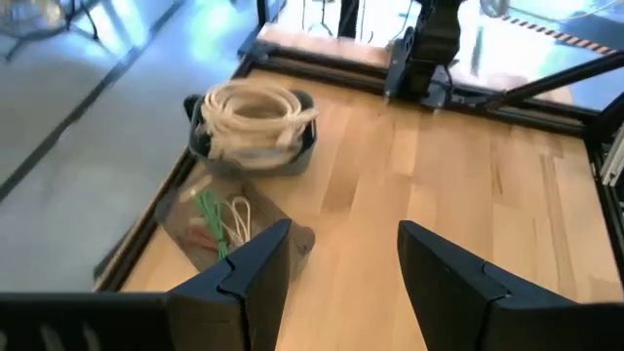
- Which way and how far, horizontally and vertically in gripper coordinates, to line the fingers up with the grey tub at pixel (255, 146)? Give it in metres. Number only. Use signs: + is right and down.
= (-0.096, 0.056)
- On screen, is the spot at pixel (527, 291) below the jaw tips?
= yes
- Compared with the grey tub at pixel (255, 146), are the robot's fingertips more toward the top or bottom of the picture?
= bottom
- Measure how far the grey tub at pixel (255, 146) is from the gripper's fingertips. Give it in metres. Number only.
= 0.361
